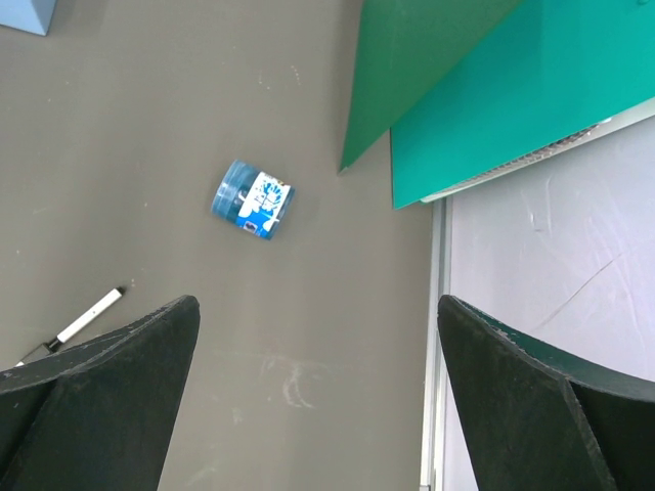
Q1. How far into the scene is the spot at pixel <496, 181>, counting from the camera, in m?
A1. about 0.51m

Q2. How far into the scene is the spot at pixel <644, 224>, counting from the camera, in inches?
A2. about 13in

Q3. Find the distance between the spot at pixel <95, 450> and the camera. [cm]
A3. about 8cm

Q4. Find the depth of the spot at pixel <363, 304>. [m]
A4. about 0.48m

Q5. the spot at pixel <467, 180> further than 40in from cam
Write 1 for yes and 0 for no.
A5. 0

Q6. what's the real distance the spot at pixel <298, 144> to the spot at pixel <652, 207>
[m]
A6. about 0.36m

